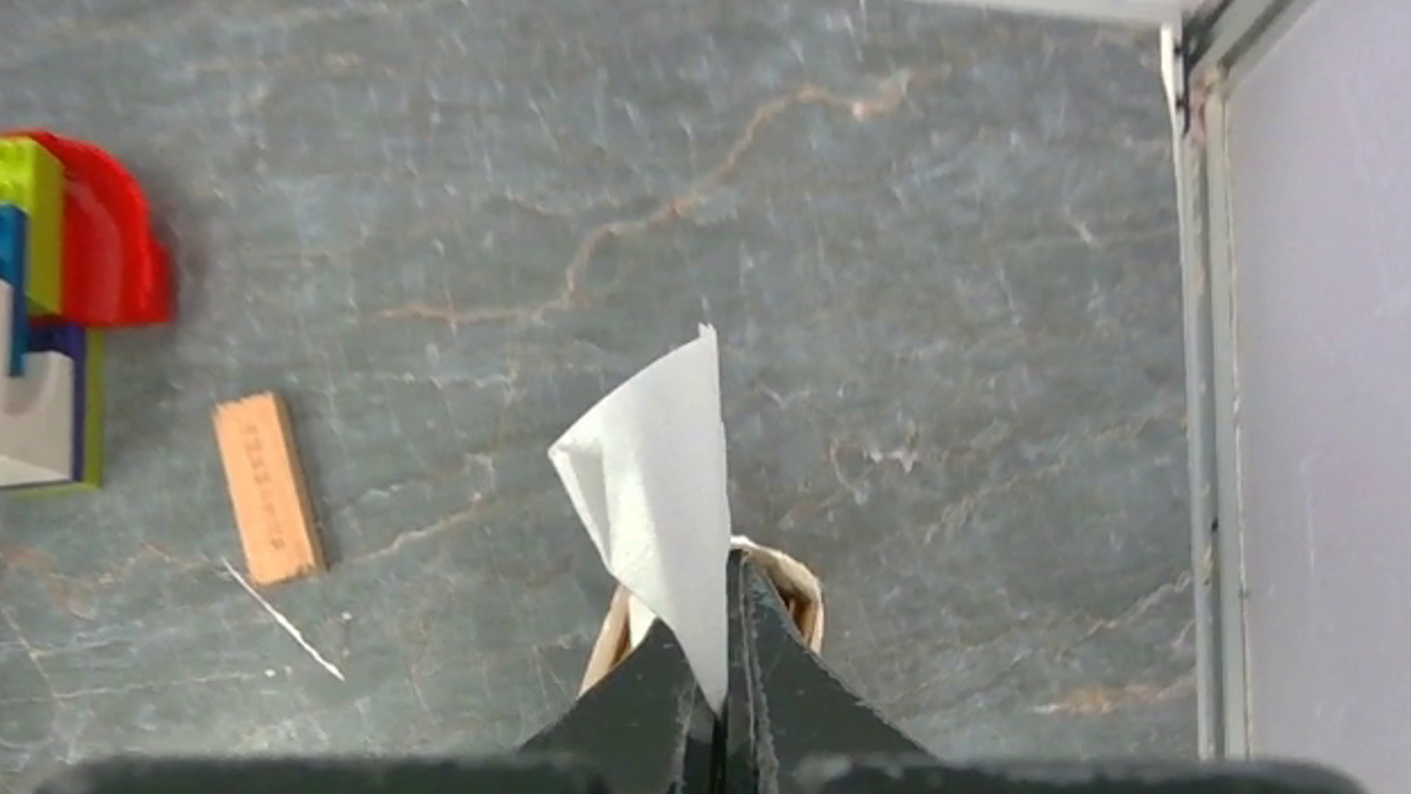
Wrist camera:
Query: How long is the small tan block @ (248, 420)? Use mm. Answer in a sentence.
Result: I'd put the small tan block @ (248, 420) at 73 mm.
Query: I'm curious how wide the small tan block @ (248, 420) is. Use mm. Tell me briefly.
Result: Approximately 28 mm.
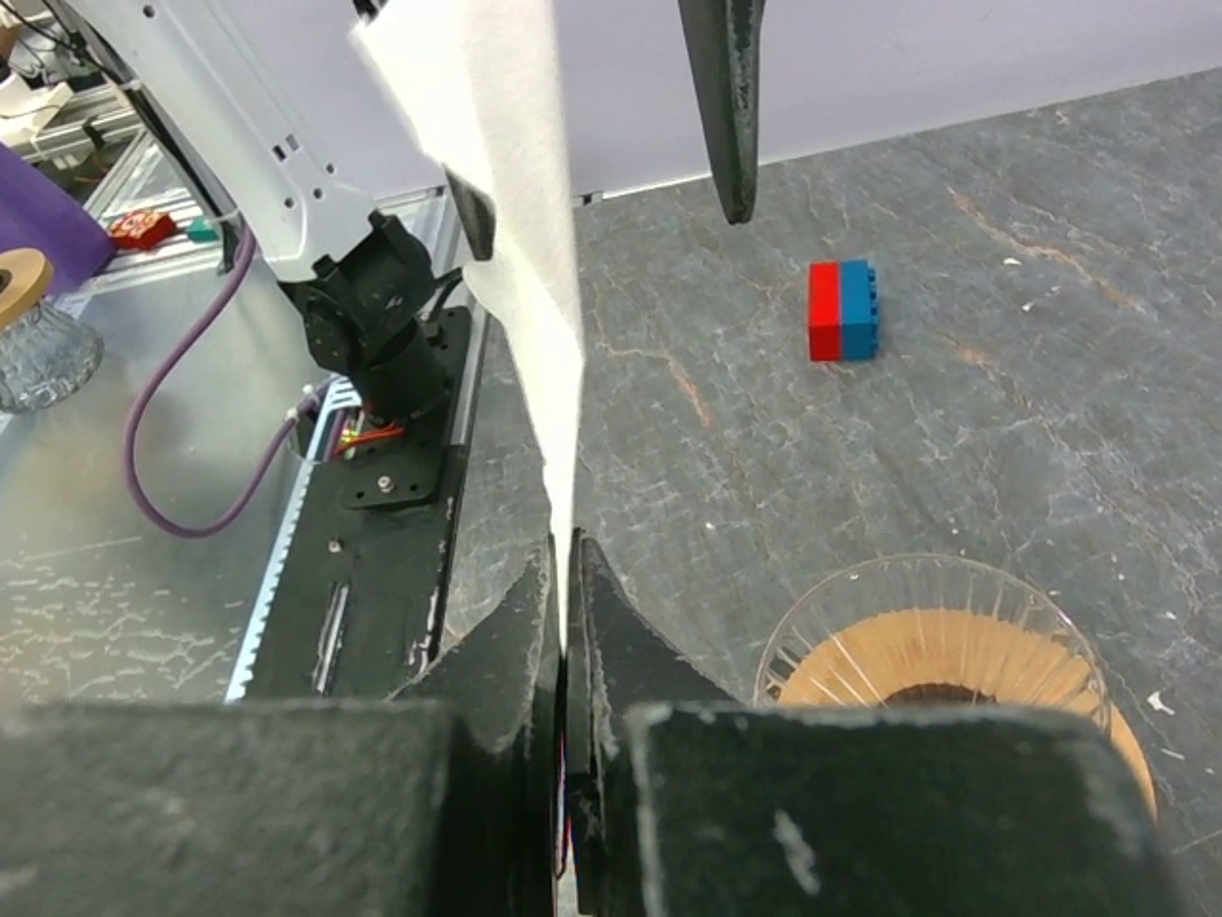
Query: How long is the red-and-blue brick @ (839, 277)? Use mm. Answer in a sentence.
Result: I'd put the red-and-blue brick @ (839, 277) at 66 mm.
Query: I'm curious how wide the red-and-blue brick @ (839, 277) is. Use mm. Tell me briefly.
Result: Approximately 41 mm.
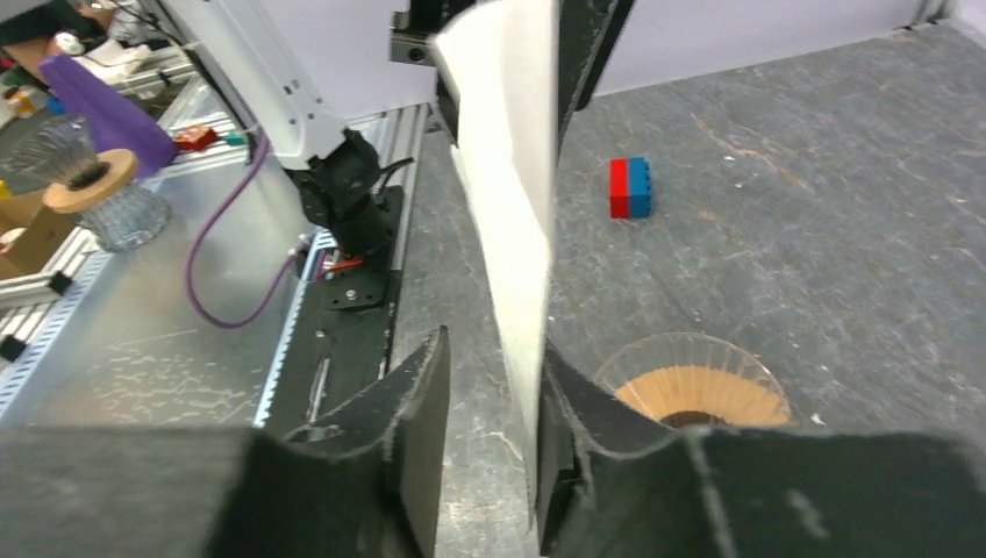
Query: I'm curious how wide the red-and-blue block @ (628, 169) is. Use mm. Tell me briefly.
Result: Approximately 40 mm.
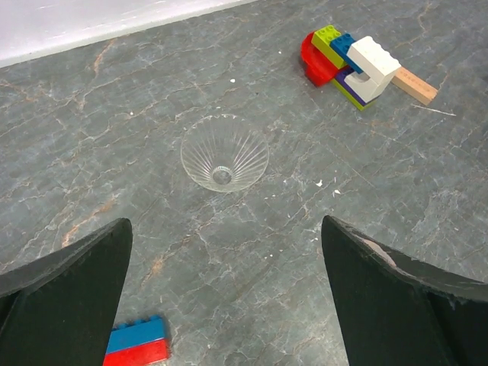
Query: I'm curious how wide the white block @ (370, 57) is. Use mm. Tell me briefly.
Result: Approximately 39 mm.
